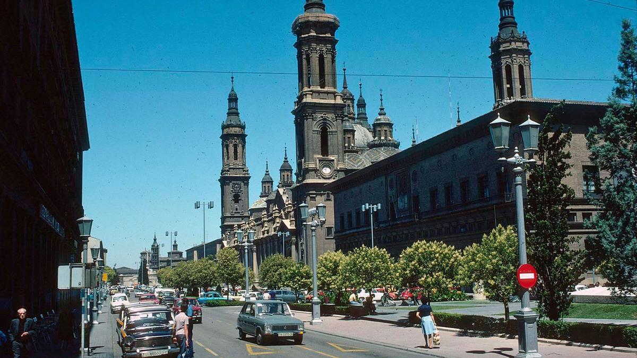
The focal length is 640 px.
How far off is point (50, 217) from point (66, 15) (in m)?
15.7

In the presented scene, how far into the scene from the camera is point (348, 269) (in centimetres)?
4191

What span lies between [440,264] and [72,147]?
121 ft

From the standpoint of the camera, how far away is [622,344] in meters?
19.3

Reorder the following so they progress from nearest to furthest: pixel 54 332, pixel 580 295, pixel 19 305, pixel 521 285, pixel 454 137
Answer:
1. pixel 521 285
2. pixel 19 305
3. pixel 54 332
4. pixel 580 295
5. pixel 454 137

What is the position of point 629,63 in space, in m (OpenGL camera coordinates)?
(12.36, 4.60, -25.36)

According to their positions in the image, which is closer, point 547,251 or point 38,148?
point 547,251

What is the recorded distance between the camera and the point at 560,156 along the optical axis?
2381 centimetres

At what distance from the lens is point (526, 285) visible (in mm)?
17016

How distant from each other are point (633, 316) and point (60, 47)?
40.7 meters

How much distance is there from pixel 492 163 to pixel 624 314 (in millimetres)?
28057

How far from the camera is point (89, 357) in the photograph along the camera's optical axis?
2294 centimetres

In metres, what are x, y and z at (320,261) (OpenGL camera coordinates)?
(0.18, -6.23, -48.25)

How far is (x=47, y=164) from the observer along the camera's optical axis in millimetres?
37688

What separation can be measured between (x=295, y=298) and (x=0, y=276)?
137 ft

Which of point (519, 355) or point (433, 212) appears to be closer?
point (519, 355)

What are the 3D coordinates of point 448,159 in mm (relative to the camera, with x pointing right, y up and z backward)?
(13092, 1981, -64312)

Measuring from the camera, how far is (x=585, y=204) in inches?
2096

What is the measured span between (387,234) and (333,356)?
58876 mm

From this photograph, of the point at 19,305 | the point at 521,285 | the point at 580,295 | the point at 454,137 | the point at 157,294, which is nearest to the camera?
the point at 521,285

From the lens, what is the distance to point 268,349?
75.4 ft

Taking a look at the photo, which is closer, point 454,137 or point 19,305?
point 19,305

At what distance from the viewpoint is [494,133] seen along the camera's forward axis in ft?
60.2
